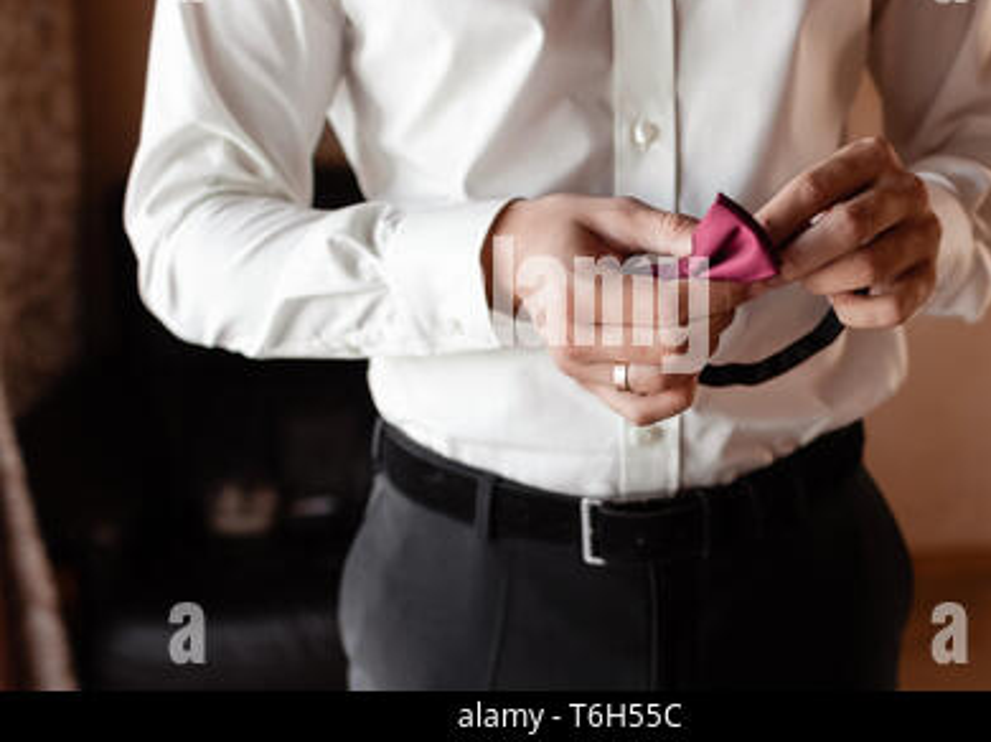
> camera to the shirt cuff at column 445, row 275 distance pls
About 88.2 cm.
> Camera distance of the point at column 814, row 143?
About 98.4 cm.
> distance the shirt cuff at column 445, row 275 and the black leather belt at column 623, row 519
About 20.3 cm.
